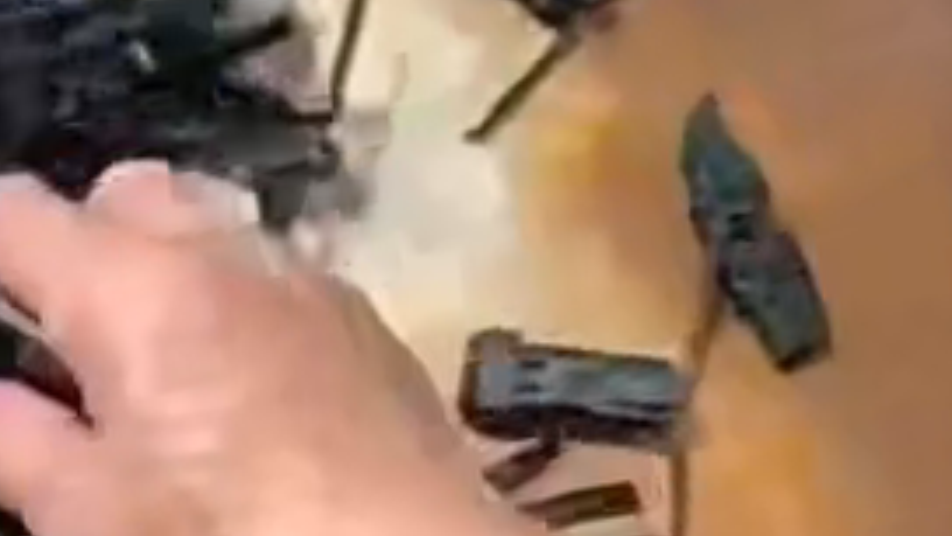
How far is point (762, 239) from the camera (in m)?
0.491
